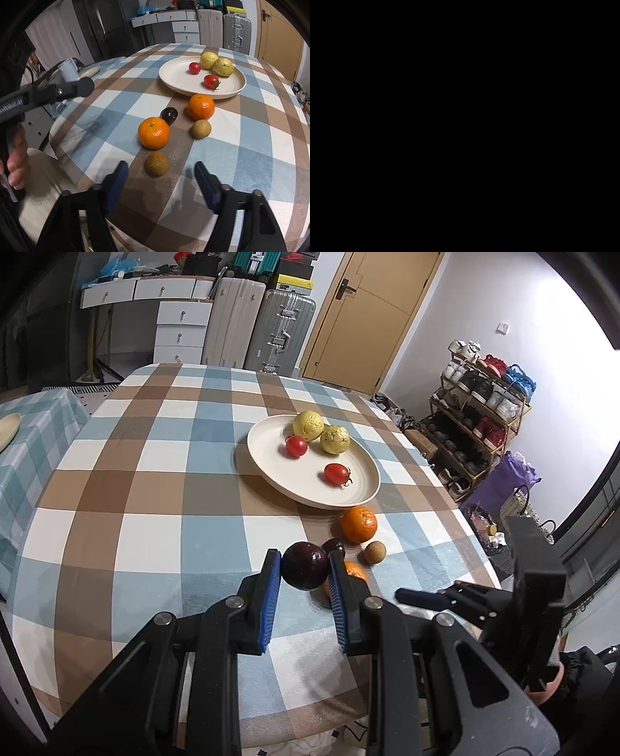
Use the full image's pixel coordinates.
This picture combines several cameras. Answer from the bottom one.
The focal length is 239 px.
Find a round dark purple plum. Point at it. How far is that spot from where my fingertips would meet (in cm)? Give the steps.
Where the fingertips would meet: pixel (303, 558), depth: about 13.1 cm
Round dark purple plum: pixel (305, 565), depth: about 11.6 cm
Ahead = object depth - fingertip depth = 11.6 - 13.1 = -1.5 cm
Right of the fingertips: about 0.1 cm
Down from the fingertips: about 0.0 cm
Total distance = sqrt(ahead^2 + right^2 + down^2) = sqrt((-1.5)^2 + 0.1^2 + 0.0^2) = 1.5 cm
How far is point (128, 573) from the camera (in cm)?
19.9
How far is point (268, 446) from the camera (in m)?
0.421
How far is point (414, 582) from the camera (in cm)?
32.6
